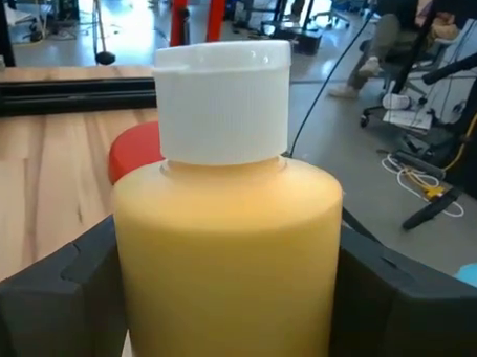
Does the white cap surpass 0.6 inches in width?
yes

Depth reading at the white cap? I need it in inches.
2.6 inches

